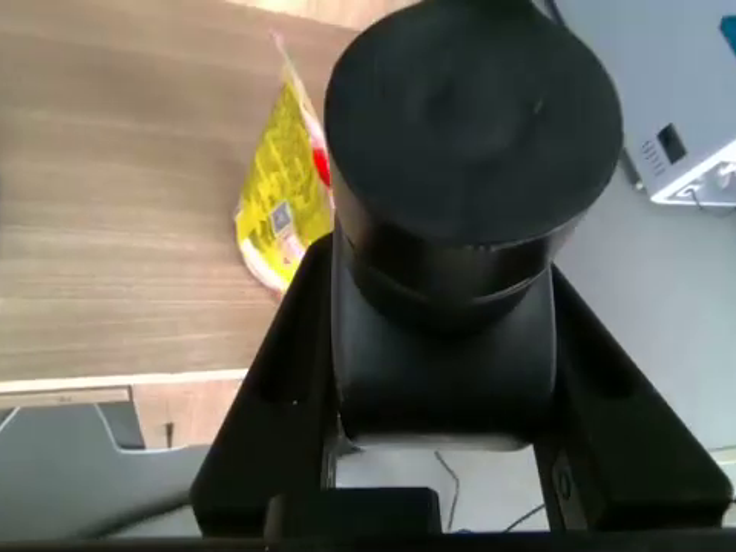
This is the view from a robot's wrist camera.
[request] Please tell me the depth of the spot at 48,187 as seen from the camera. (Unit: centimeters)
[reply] 46.0 cm.
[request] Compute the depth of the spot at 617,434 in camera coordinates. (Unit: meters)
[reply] 0.079 m.
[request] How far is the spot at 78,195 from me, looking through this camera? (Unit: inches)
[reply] 18.5 in.
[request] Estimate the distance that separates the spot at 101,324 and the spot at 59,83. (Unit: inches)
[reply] 9.8 in.
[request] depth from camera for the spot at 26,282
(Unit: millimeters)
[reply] 426 mm.
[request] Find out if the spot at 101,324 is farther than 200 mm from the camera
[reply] Yes.
